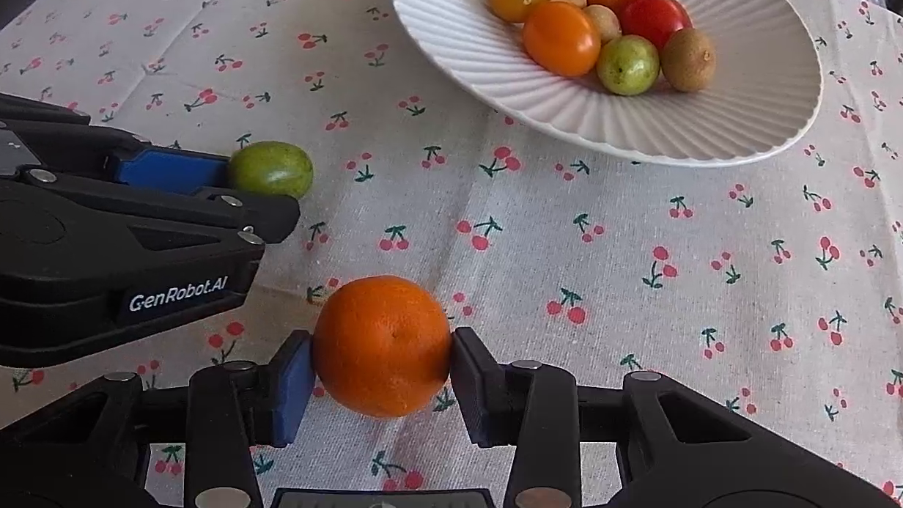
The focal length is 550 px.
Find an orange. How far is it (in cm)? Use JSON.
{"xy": [381, 346], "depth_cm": 12.5}
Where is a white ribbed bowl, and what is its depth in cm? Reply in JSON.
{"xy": [759, 105], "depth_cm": 19.4}
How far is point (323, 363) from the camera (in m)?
0.130
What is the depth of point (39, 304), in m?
0.080
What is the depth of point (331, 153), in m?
0.235
